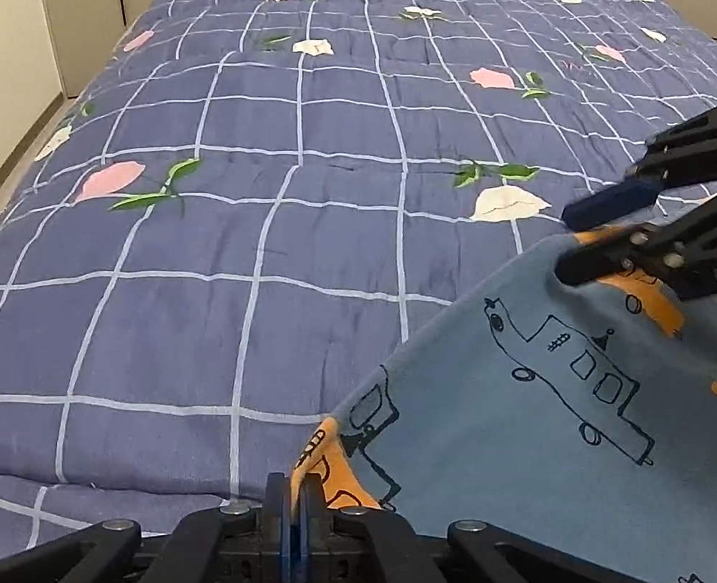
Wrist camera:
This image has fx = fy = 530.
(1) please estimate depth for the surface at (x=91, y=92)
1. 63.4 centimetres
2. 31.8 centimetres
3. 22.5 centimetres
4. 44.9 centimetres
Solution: 4
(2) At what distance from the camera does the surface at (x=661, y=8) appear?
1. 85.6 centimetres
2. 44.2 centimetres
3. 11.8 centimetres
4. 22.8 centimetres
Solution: 1
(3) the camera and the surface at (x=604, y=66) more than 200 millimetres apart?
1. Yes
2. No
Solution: 1
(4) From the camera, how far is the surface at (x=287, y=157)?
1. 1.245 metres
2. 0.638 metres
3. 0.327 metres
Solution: 3
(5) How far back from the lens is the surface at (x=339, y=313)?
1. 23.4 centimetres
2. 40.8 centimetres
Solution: 1
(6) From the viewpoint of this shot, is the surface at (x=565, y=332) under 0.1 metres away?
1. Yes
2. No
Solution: 2
